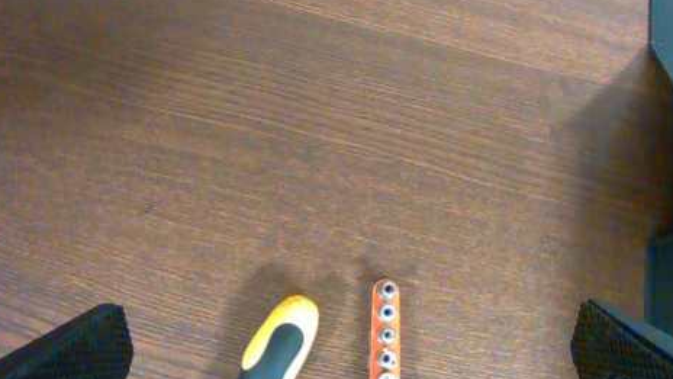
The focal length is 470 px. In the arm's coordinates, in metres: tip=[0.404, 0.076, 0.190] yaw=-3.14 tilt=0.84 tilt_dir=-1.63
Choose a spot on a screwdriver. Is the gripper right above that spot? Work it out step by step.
Screwdriver: pixel (277, 349)
Going straight down, the gripper lands at: (329, 340)
Error right in the image ≈ -0.028 m
Error up in the image ≈ -0.005 m
Image right, in the arm's axes = (cos(yaw), sin(yaw)) = (cos(-3.14), sin(-3.14)) = (-1.000, -0.002)
Image up, in the arm's axes = (-sin(yaw), cos(yaw)) = (0.002, -1.000)
Move = error right × image right + error up × image up = -0.028 × (-1.000, -0.002) + (-0.005) × (0.002, -1.000) = (0.028, 0.005) m
New position = tip + move = (0.404, 0.076) + (0.028, 0.005) = (0.432, 0.081) m
Distance to move = √(0.028² + 0.005²) = 0.028 m
Lined up (within 0.02 m)? 0.028 ≥ 0.02, so no
